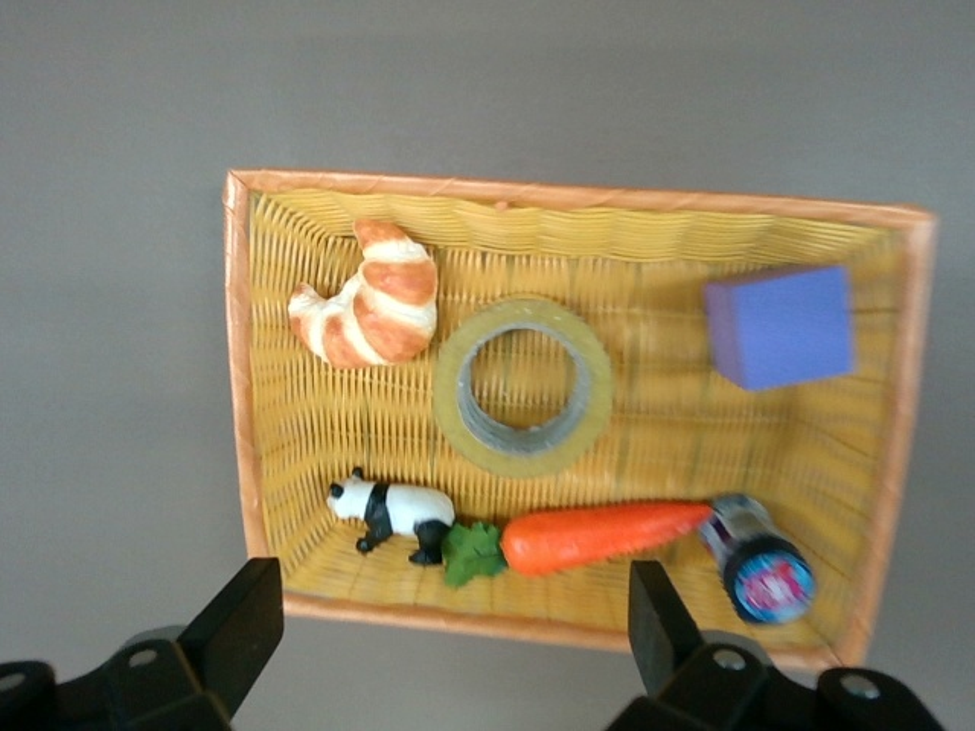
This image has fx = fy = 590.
How much left-right adjustment before the fingers are lined up with the croissant?

0.057 metres left.

If the gripper were to line up with the tape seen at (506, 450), would it shift left or right?

Right.

Relative to the gripper, how far over to the left or right is the basket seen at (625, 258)?

0.096 metres right.

